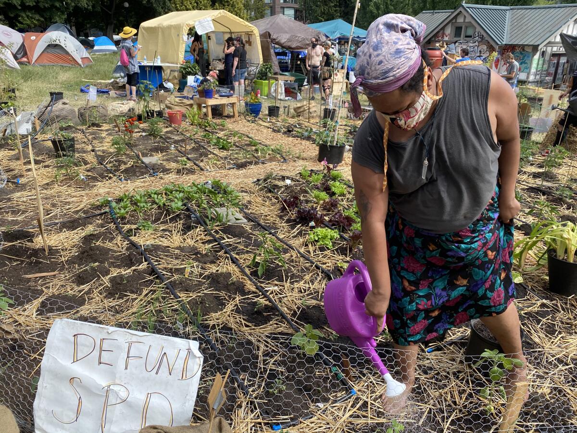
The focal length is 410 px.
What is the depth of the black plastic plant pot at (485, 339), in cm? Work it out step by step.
Opposite edges: (474, 320), (474, 364)
Real size ~ 22.5 cm
Apparent size = 364 - 320 = 44 px
Depth = focal length * real size / apparent size = 410 * 22.5 / 44 = 209.7 cm
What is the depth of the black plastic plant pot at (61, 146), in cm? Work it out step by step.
Opposite edges: (51, 142), (74, 142)
Real size ~ 30.6 cm
Apparent size = 74 - 51 = 23 px
Depth = focal length * real size / apparent size = 410 * 30.6 / 23 = 545.5 cm
